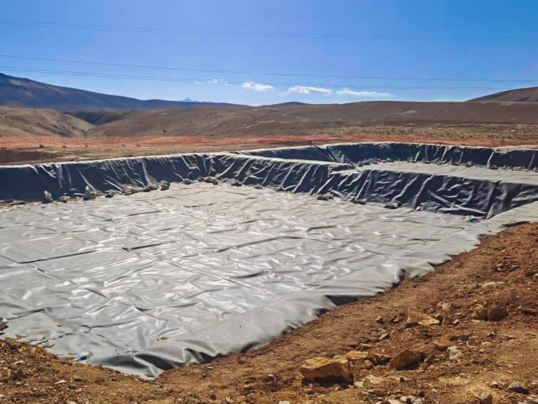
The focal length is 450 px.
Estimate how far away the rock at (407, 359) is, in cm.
327.9
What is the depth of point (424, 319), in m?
4.24
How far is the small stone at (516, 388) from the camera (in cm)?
254.7
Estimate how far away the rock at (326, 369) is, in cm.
320.7
